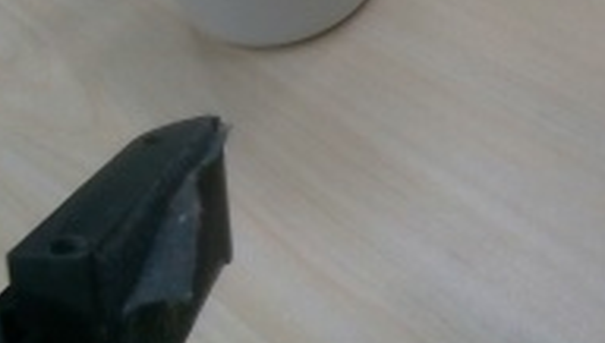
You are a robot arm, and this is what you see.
Point (x=130, y=168) appears at a camera distance of 8.7 centimetres.
The 3D distance between point (x=326, y=297) and point (x=439, y=300) comes to 2.7 centimetres.
The depth at point (x=439, y=300) is 15.8 centimetres.
From the lens, point (x=464, y=105) is about 18.7 centimetres away.
The depth of point (x=1, y=165) is 22.0 centimetres.
A straight line from point (x=86, y=124) to point (x=1, y=165) would be 2.6 centimetres long.
The estimated depth of point (x=86, y=124) from the camera is 22.0 centimetres.
